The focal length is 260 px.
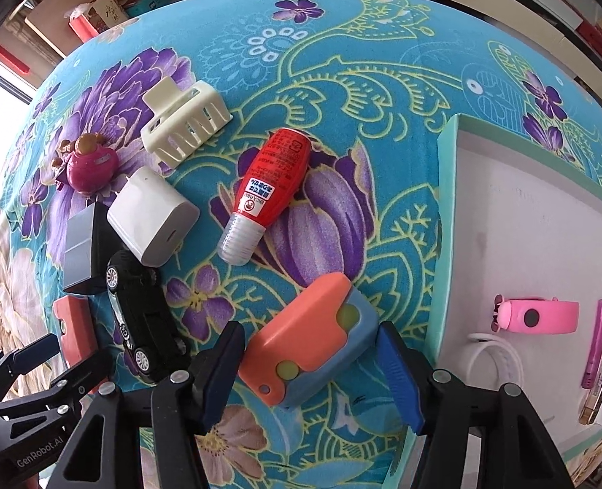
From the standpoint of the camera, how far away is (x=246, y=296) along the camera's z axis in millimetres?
131

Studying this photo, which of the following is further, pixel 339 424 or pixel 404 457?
pixel 339 424

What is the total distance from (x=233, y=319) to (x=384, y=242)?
9.0 centimetres

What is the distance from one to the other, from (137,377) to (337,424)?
0.126m

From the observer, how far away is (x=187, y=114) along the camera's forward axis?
0.118 metres

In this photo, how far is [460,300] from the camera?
4.69 inches

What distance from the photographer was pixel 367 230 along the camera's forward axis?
0.133 m

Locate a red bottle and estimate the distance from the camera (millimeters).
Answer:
(267, 189), 121 millimeters

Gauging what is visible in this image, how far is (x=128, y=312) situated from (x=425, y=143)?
0.190 m

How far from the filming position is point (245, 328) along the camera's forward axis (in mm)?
128

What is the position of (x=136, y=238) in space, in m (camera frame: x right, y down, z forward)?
(-0.085, -0.004, 0.114)

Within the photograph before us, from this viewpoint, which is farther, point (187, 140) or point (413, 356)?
point (187, 140)

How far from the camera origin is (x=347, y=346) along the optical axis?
3.92 inches

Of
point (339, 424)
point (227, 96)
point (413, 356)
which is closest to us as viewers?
point (413, 356)

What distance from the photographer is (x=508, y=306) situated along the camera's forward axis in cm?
9.0

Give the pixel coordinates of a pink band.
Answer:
(537, 316)

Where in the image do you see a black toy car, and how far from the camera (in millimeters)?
(142, 316), 109 millimeters

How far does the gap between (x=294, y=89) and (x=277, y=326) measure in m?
0.141

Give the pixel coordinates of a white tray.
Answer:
(533, 240)

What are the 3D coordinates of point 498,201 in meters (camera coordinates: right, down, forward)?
(0.122, -0.029, 0.125)

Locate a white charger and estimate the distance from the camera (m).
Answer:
(153, 219), 0.115 m

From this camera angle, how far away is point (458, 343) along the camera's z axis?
115 mm
